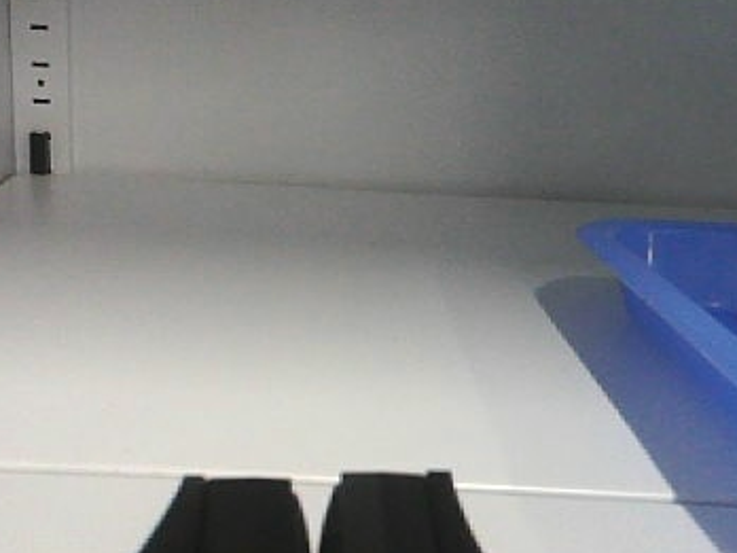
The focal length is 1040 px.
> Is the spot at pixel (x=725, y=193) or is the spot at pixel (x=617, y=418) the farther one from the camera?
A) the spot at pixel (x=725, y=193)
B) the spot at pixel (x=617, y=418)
A
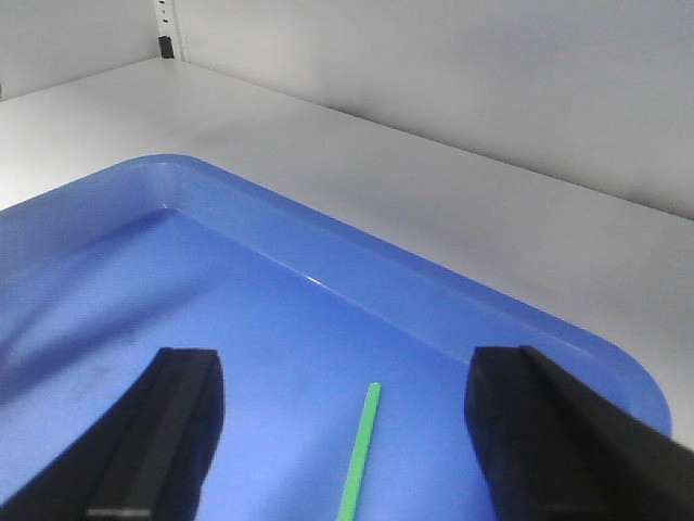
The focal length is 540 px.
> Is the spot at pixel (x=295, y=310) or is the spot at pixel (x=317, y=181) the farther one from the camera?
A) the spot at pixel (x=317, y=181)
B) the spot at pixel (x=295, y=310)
A
